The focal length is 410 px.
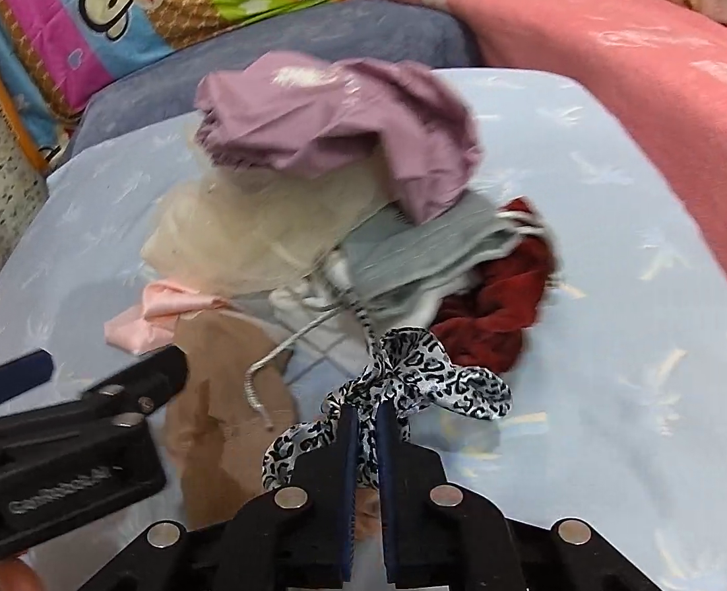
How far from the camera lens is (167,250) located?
0.209 metres

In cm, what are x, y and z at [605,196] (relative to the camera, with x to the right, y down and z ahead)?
(16.4, -7.0, 23.9)

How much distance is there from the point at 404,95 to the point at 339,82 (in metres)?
0.039

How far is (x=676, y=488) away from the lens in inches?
4.87

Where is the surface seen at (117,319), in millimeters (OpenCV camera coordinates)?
(-163, 14, 236)

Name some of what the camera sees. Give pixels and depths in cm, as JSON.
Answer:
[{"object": "light blue patterned tabletop", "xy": [631, 405], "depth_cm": 15.3}, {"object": "black-and-white ribbon-like scrap", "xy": [419, 368], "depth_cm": 13.6}]

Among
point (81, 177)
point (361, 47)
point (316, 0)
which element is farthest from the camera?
point (316, 0)

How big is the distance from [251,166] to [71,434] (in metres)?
0.134

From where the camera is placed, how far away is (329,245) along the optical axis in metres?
0.195

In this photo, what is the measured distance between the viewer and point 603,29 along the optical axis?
362 mm

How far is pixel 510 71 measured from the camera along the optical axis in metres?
0.382

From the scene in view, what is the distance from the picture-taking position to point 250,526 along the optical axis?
65 millimetres

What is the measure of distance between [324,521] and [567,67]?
0.546 metres

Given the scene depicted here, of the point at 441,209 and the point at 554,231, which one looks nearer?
the point at 441,209

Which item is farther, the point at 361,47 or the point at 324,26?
the point at 324,26

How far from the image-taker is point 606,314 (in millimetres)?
184

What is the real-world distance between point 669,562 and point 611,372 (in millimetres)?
95

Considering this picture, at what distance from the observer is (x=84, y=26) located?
0.554 meters
